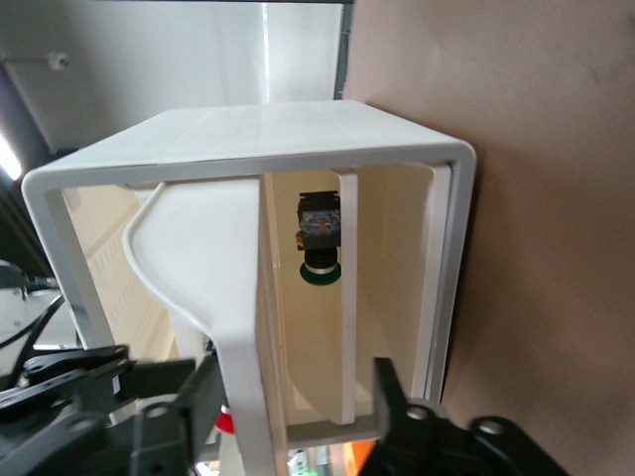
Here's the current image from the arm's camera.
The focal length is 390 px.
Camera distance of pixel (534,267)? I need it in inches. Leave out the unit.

8.7

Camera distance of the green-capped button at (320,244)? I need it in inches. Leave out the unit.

12.5

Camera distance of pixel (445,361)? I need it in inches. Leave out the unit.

13.5

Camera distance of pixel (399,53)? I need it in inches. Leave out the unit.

16.4

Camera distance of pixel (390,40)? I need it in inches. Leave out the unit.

17.4

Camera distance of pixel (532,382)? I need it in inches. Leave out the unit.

8.9

